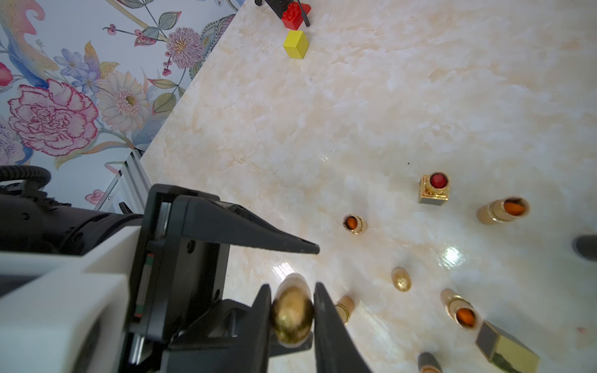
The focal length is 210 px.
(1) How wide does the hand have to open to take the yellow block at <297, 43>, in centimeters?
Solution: 3.9 cm
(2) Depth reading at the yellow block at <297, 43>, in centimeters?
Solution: 34.8 cm
